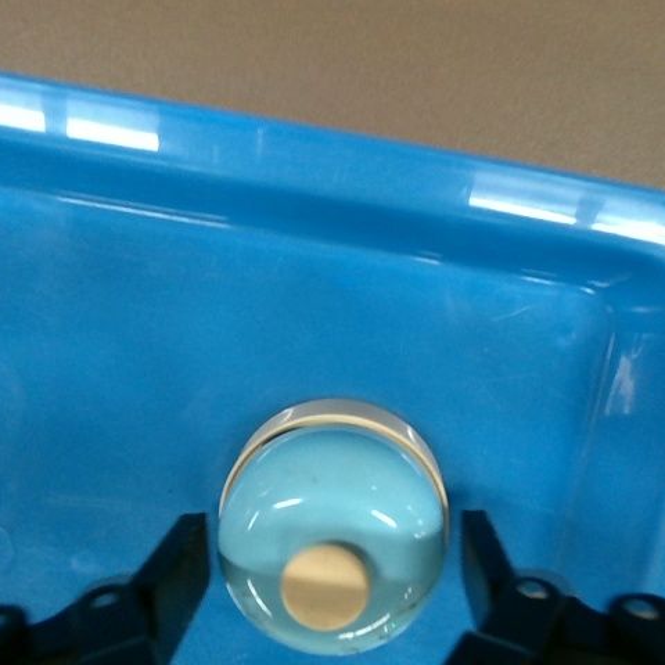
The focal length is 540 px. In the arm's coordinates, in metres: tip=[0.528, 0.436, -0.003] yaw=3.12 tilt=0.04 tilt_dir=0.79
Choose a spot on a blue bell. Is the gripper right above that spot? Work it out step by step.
Blue bell: pixel (334, 535)
Where the gripper would land: (333, 529)
Error right in the picture ~ 0.004 m
Error up in the picture ~ 0.021 m
Picture right, in the arm's axes = (cos(yaw), sin(yaw)) = (cos(3.12), sin(3.12)) = (-1.000, 0.022)
Picture up, in the arm's axes = (-sin(yaw), cos(yaw)) = (-0.022, -1.000)
Move = error right * picture right + error up * picture up = 0.004 * (-1.000, 0.022) + 0.021 * (-0.022, -1.000) = (-0.004, -0.021) m
Goal = tip + move = (0.528, 0.436) + (-0.004, -0.021) = (0.524, 0.415) m
Distance to move = sqrt((-0.004)**2 + (-0.021)**2) = 0.021 m
Lined up (within 0.02 m)? 0.021 >= 0.02, so no
